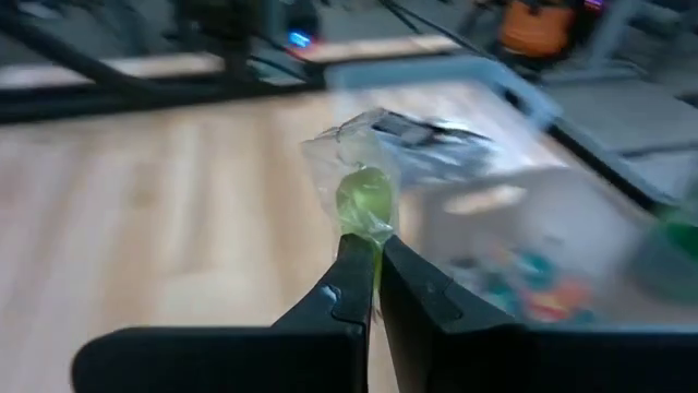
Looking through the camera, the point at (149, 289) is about 272 mm away.
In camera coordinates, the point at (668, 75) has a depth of 2624 mm.
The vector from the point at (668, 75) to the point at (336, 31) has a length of 2605 mm.
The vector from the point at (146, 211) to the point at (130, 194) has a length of 34 mm.
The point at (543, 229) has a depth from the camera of 290 mm.
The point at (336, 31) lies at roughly 3152 mm from the camera.
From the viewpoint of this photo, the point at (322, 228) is 323 mm away.
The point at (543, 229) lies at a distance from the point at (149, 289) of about 316 mm.
